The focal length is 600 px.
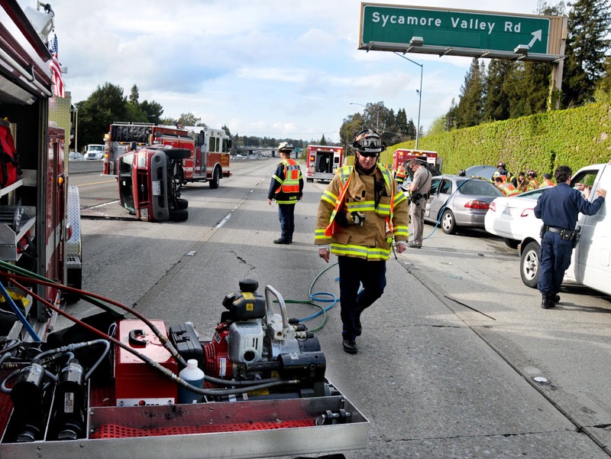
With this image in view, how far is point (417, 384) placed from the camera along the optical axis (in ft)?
16.3

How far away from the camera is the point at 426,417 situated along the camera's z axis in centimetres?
433

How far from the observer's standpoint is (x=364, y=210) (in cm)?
542

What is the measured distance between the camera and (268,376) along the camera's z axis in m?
3.85

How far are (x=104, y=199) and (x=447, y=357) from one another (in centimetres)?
1644

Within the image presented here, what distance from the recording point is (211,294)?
751cm

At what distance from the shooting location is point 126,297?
7102 millimetres

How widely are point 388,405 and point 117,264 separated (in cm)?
595

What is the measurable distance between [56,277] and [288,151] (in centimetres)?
699

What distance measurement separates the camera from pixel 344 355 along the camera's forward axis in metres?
5.61

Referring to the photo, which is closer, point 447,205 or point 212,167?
point 447,205

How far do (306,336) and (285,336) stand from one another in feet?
0.56

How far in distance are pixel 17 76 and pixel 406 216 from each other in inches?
141

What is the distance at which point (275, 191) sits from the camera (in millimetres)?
11992

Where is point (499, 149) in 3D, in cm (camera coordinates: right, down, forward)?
(866, -356, 2673)

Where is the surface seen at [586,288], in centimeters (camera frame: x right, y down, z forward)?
(436, 92, 934)

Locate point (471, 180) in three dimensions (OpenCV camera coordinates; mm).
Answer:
(4313, -1260, 15559)

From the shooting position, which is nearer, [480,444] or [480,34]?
[480,444]

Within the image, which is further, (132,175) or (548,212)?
(132,175)

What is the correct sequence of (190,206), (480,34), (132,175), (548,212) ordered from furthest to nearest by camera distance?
(480,34) > (190,206) > (132,175) > (548,212)

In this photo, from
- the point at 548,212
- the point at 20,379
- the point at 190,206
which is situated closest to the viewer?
the point at 20,379

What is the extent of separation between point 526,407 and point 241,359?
2.30 meters

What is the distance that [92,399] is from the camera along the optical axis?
3535 millimetres
